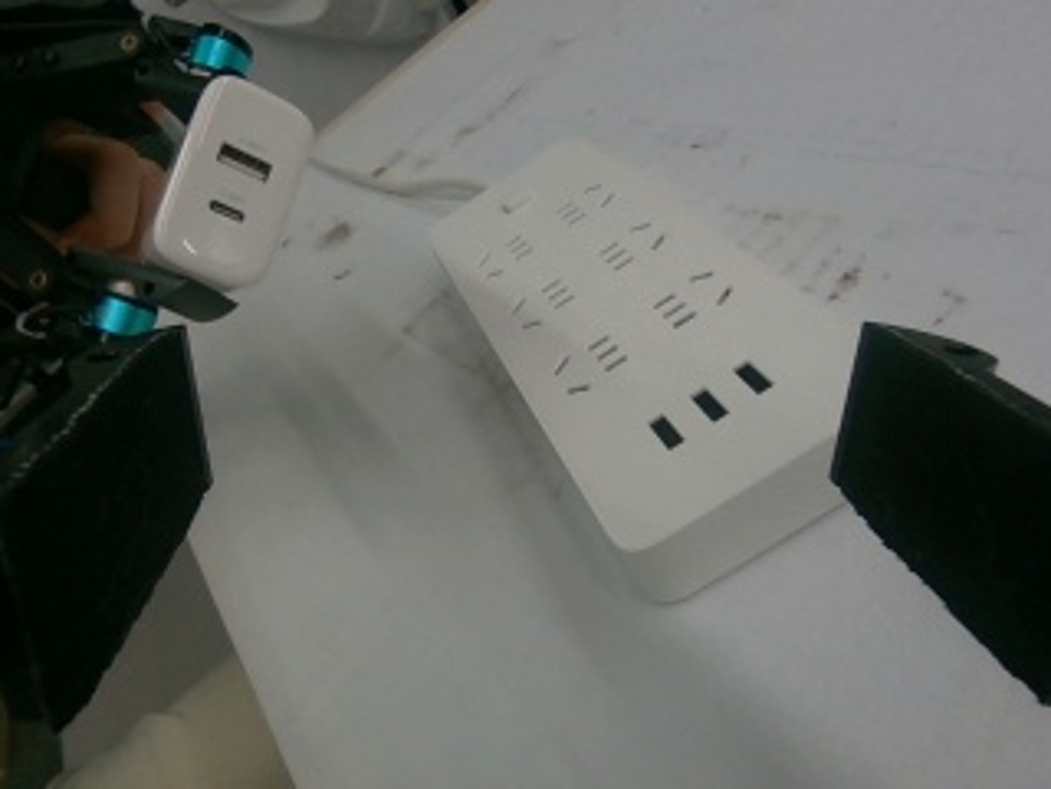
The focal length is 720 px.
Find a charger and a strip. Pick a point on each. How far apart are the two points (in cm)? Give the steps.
Charger: at (228, 182), depth ≈ 16.8 cm
Strip: at (638, 346), depth ≈ 22.6 cm
Gap across the image ≈ 11.6 cm
Depth gap = 22.6 - 16.8 = 5.8 cm
Total distance = √(gap across the image² + depth gap²) = √(11.6² + 5.8²) = 13.0 cm
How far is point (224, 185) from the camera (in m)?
0.167
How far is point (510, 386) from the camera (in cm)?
28.9
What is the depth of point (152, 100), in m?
0.212
